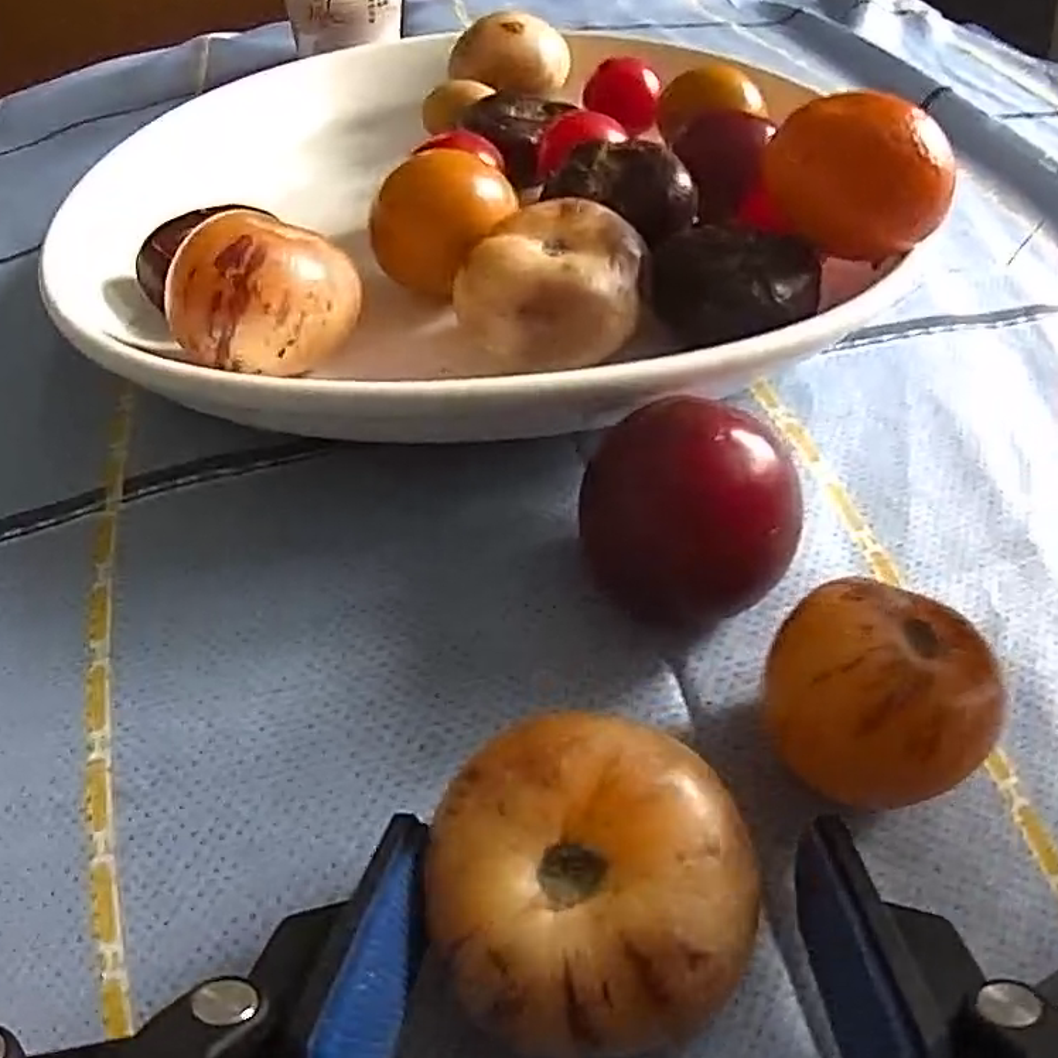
Which one's further back, the dark red round fruit seen at (685, 492) or the white bowl? Answer in a sentence.

In this photo, of the dark red round fruit seen at (685, 492) and the white bowl, the more distant one is the white bowl.

Set the gripper width for the dark red round fruit seen at (685, 492): how wide is it (mm)? No need to be exact. Answer in a sentence.

A grasp on the dark red round fruit seen at (685, 492) requires a jaw opening of about 38mm.

Can you measure the orange fruit seen at (857, 173) to the dark red round fruit seen at (685, 492) (mm)? No need to be exact. Answer in a sentence.

The orange fruit seen at (857, 173) and the dark red round fruit seen at (685, 492) are 96mm apart.

